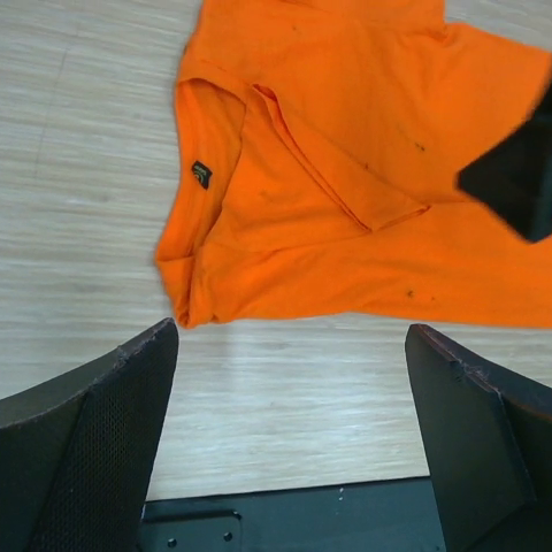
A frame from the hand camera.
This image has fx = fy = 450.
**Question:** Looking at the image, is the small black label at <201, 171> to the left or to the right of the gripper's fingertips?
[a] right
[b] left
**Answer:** [b]

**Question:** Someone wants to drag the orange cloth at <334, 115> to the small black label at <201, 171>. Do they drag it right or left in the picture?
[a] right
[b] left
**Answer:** [b]

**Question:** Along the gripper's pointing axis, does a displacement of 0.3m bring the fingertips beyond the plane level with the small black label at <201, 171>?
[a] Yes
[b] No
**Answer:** [a]

